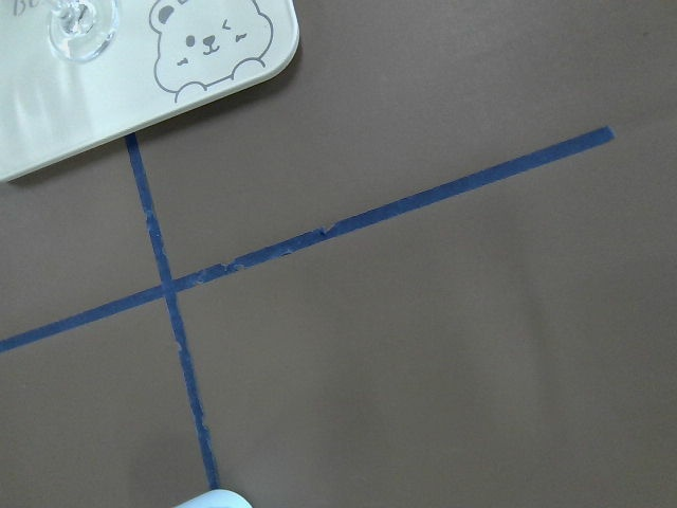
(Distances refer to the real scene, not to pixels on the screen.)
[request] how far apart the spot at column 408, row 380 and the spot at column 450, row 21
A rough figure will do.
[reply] Approx. 10 inches
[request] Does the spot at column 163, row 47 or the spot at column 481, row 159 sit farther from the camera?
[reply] The spot at column 163, row 47
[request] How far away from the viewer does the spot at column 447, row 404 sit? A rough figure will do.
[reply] Approx. 12 inches
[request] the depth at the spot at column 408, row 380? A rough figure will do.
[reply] Approx. 13 inches
